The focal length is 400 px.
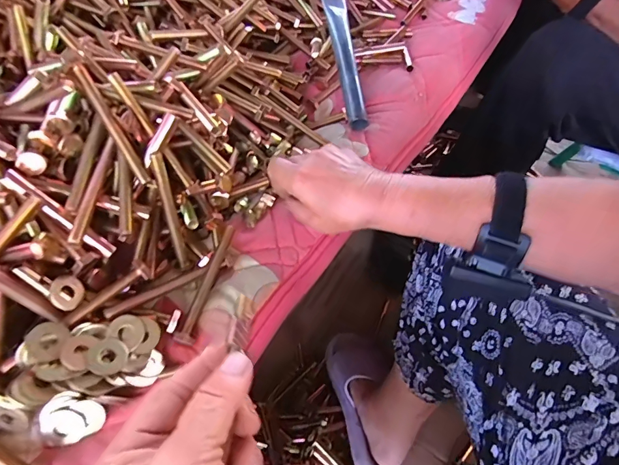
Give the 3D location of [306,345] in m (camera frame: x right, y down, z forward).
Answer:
(-0.005, 0.238, 0.857)

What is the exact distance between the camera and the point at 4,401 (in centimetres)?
24.8

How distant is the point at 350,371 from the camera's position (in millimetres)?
664

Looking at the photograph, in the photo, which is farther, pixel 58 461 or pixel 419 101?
pixel 419 101

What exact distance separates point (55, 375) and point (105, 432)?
0.050 metres

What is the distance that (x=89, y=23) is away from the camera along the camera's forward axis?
42.8 cm

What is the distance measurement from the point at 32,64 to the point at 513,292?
47.7cm

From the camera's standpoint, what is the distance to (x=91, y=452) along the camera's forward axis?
262mm

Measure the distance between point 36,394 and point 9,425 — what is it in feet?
0.103

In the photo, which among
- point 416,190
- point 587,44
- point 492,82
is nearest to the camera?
point 416,190

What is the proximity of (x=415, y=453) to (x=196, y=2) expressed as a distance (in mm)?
730

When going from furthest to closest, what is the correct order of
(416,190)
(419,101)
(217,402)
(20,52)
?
1. (419,101)
2. (20,52)
3. (416,190)
4. (217,402)

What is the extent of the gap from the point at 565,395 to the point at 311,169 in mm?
290

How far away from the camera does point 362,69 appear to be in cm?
53.7

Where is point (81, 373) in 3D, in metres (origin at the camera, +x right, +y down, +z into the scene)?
(-0.145, 0.089, 0.262)

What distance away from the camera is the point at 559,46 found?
0.613 metres

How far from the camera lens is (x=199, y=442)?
0.161 metres

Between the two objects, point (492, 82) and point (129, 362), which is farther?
point (492, 82)

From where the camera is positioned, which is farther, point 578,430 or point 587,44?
point 587,44

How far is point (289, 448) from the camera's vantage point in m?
0.618

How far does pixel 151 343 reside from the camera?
291 millimetres

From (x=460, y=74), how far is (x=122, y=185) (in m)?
0.514

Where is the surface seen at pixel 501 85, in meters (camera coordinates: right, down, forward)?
(0.400, -0.305, 0.817)
